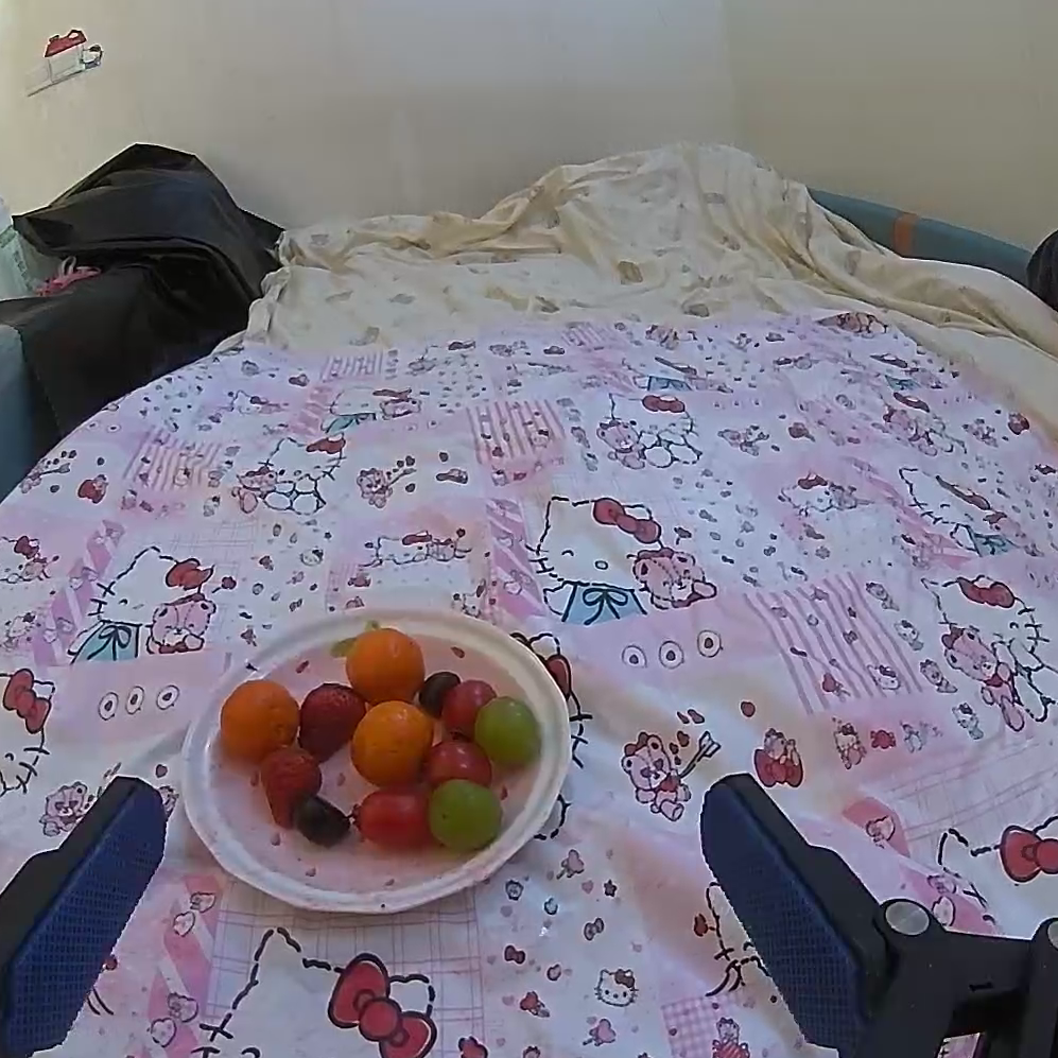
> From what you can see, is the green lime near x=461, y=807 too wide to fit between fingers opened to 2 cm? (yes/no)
Yes.
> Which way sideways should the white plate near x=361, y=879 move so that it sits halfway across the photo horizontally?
Right.
